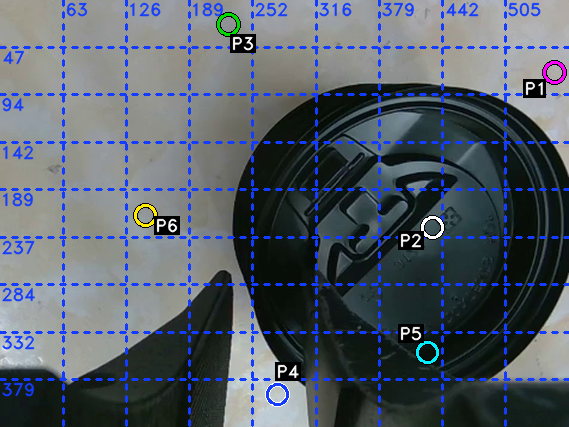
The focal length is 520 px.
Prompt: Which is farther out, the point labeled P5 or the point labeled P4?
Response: point labeled P4

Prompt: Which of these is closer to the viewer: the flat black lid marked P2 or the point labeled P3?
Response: flat black lid marked P2

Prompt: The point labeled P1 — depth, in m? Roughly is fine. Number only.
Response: 0.21

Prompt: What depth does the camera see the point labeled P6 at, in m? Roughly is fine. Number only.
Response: 0.18

